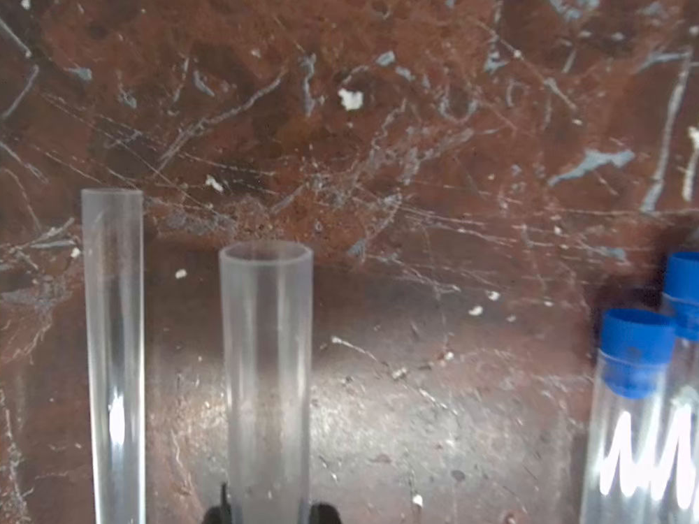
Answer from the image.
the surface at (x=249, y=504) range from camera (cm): 14.0
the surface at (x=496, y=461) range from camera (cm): 15.1
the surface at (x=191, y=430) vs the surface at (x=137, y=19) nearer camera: surface at (x=137, y=19)
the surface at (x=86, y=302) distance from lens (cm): 12.5
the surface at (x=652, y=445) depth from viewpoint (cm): 15.3
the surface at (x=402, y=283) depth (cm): 13.7
